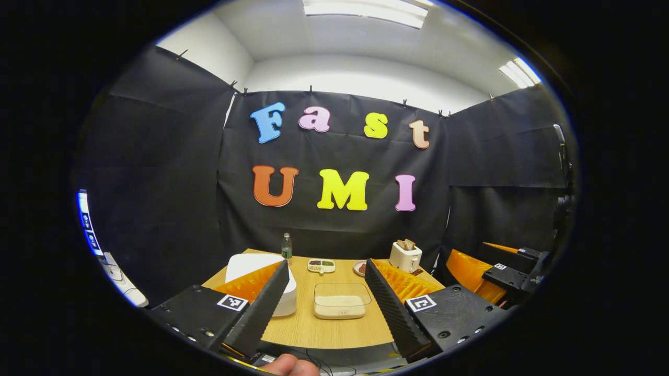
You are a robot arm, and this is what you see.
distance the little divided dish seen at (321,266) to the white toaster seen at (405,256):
45 cm
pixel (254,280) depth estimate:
10 cm
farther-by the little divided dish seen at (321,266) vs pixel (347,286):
19 cm
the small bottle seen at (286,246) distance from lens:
82 cm
